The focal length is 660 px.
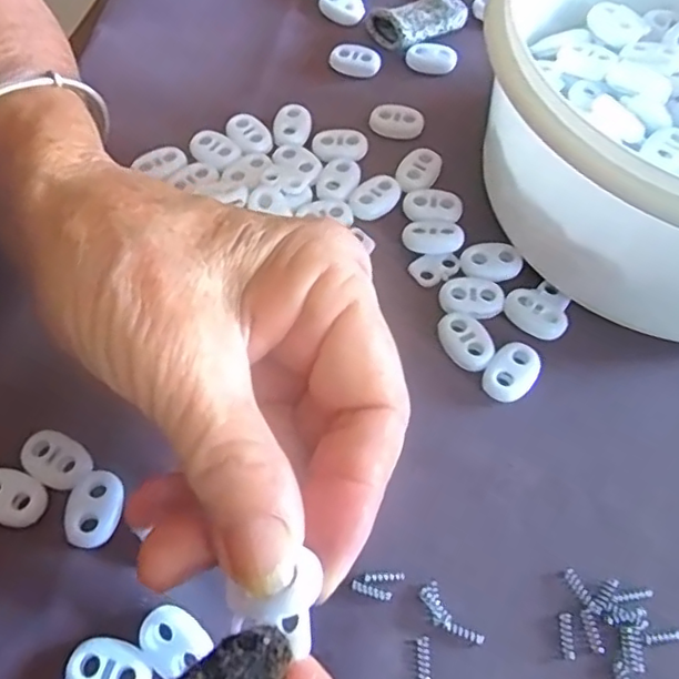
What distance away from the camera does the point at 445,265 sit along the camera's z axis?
244mm

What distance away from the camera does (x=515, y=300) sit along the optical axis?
0.761ft

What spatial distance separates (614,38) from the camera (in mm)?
242

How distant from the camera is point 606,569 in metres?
0.191

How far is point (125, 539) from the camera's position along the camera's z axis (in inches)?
7.60

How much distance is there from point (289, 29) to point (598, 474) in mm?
241

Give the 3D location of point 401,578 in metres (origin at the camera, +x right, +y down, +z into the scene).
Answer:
(0.018, 0.068, 0.189)

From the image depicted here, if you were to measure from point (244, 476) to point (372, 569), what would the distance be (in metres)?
0.071

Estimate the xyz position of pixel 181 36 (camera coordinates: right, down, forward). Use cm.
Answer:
(-7.5, -14.4, 31.2)

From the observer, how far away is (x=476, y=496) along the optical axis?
20.2 cm

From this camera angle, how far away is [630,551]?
0.194 m

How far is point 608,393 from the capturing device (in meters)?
0.220

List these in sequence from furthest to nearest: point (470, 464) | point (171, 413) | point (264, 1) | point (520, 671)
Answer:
point (264, 1)
point (470, 464)
point (520, 671)
point (171, 413)

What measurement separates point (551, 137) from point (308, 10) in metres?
0.187

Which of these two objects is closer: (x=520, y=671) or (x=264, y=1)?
(x=520, y=671)

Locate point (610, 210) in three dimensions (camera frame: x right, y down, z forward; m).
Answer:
(0.074, -0.035, 0.179)

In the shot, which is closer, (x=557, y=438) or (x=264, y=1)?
(x=557, y=438)

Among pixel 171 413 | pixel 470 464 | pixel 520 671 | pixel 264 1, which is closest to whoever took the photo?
pixel 171 413

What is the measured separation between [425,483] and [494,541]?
26mm

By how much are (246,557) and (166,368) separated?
4.3 centimetres

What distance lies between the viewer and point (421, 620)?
0.185 metres

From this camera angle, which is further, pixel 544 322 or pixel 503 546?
pixel 544 322

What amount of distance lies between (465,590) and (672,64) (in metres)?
0.191
